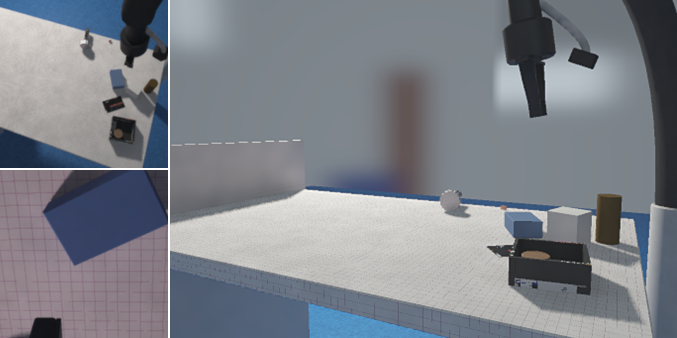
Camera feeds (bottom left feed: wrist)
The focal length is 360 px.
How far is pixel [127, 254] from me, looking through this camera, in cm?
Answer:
31.4 cm
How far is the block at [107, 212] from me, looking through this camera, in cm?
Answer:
26.9 cm
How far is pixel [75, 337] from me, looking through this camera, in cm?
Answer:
35.5 cm
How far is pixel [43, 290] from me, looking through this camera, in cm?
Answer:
33.6 cm
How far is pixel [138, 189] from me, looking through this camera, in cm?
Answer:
26.0 cm
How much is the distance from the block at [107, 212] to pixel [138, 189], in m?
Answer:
0.028 m
